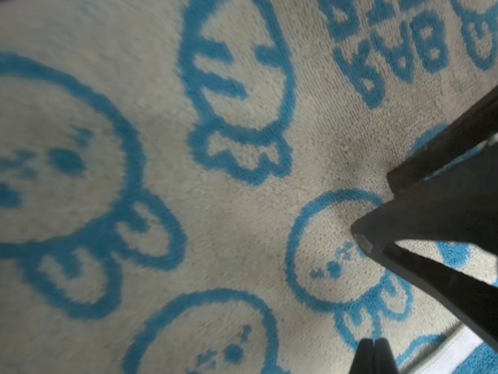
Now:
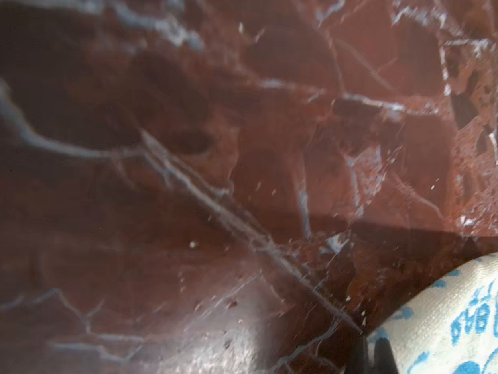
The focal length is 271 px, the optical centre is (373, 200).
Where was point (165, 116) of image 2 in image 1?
out of view
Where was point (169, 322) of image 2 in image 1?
out of view
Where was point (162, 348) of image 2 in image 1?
out of view
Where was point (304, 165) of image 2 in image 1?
out of view
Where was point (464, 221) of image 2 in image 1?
out of view
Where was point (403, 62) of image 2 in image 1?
out of view
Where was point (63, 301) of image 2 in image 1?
out of view
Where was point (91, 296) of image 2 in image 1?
out of view
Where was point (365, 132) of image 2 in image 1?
out of view
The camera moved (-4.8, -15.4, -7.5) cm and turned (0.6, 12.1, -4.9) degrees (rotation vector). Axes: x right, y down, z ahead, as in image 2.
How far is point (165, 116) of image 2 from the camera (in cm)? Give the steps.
In image 1: out of view, so can't triangulate
Estimated depth ≈ 10.0 cm
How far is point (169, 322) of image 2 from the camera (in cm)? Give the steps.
In image 1: out of view, so can't triangulate
Estimated depth ≈ 10.8 cm
